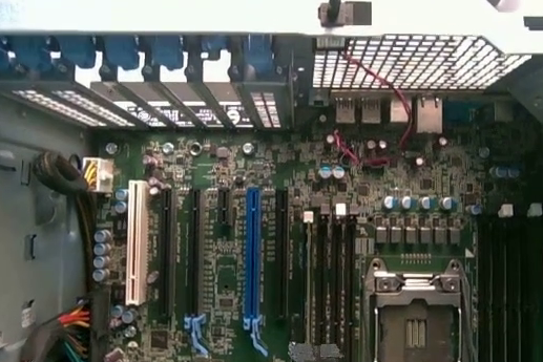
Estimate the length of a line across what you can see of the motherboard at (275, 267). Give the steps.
Physical size ≈ 27.6 cm
Edges: (95, 279), (481, 254)
Size in pixels = √((481 − 95)² + (279 − 254)²) = 387 px
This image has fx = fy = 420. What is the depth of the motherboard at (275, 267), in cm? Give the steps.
Distance = focal length × physical size ÷ size in pixels = 420 × 27.6 ÷ 387 = 30.0 cm
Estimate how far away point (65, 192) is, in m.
0.247
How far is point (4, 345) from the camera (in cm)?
21.9
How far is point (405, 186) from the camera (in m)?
0.300
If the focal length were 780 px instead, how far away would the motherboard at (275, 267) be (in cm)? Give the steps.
Distance = focal length × physical size ÷ size in pixels = 780 × 27.6 ÷ 387 = 55.6 cm
